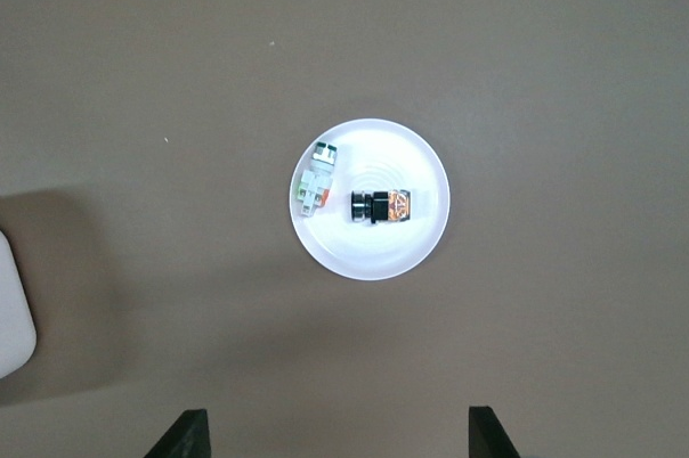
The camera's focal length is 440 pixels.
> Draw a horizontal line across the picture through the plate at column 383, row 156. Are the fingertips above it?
no
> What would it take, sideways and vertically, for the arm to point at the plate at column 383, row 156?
right by 1.3 in, up by 5.3 in
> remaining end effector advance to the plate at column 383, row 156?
approximately 14.5 in
